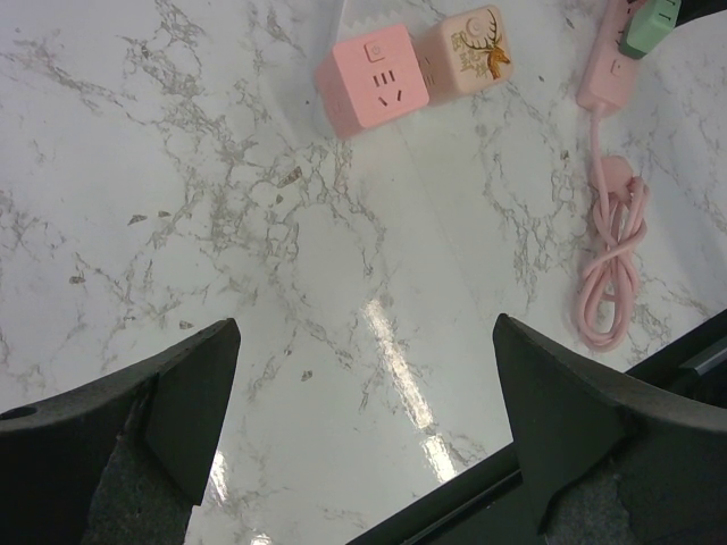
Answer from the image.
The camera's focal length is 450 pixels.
Prompt: What is the direct line distance between the deer-printed block seen at (462, 53) and the green plug seen at (652, 23)?
Response: 23.8 cm

Prompt: What does the pink socket cube seen at (369, 84) measure across?
Response: 7.6 cm

Prompt: Depth reading at the deer-printed block?
Response: 33.0 cm

Prompt: Which object, the pink socket cube seen at (369, 84) or the green plug, has more distance to the camera?
Response: the green plug

